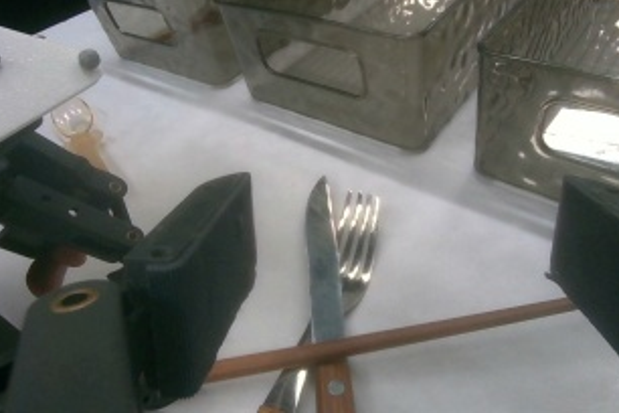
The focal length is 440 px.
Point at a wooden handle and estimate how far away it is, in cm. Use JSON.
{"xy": [332, 389], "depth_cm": 16.2}
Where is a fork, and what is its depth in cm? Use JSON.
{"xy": [359, 217], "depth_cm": 23.4}
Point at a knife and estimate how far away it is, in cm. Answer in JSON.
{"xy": [330, 312], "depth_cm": 18.8}
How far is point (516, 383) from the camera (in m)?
0.17
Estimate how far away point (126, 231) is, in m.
0.18
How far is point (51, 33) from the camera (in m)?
0.47
